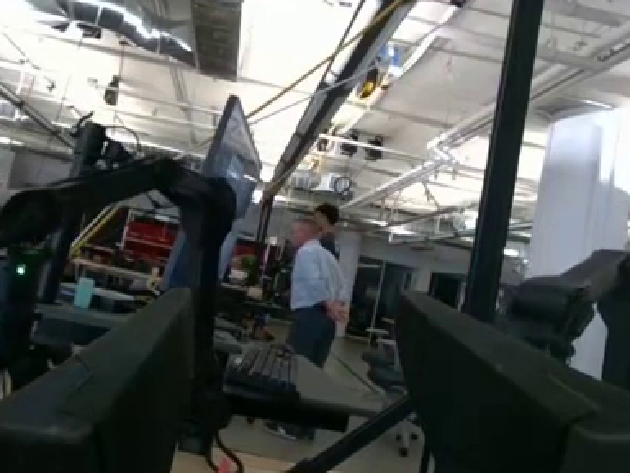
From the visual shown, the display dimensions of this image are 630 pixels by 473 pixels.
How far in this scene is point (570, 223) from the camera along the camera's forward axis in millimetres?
3066

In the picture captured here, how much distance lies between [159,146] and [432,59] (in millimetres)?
2465

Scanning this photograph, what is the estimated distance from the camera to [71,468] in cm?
4.8

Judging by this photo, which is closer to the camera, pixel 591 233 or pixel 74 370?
pixel 74 370

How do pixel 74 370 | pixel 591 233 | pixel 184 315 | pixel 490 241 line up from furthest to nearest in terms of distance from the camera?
pixel 591 233, pixel 490 241, pixel 184 315, pixel 74 370

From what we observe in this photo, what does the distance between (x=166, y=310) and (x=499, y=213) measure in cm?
62.4

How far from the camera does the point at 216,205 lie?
2.272 feet

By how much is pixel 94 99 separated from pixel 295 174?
1875 millimetres

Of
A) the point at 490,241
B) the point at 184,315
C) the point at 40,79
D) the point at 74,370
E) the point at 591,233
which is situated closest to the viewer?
the point at 74,370

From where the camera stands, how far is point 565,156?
317.9 centimetres

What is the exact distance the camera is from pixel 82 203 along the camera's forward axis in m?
0.580

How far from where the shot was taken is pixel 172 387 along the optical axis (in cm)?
8.4

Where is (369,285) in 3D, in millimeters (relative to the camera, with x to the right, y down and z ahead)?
(444, 417, 4667)

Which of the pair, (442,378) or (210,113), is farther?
(210,113)

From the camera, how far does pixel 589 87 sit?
10.438 ft

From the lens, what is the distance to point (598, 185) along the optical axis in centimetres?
302.5

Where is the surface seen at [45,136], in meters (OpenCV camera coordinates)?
(-2.374, -0.878, 4.372)

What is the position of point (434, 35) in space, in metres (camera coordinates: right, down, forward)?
(0.661, -1.135, 3.042)

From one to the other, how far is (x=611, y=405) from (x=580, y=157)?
134.05 inches

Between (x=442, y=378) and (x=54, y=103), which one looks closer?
(x=442, y=378)

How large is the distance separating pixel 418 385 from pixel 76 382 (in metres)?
0.058

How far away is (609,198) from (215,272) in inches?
115.65

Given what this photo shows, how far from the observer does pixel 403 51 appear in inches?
128.70
